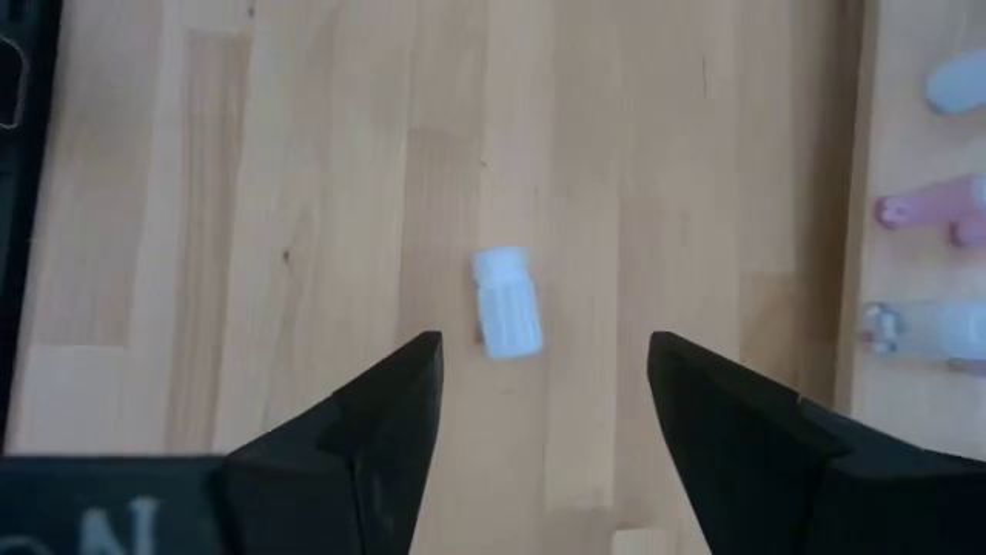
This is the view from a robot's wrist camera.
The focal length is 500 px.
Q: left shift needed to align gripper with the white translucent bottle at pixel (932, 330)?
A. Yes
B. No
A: B. No
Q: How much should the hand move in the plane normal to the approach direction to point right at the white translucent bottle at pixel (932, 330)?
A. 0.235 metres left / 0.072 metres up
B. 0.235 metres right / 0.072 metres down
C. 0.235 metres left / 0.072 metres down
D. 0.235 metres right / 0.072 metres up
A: B. 0.235 metres right / 0.072 metres down
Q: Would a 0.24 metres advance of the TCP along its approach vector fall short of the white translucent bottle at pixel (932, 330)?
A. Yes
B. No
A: B. No
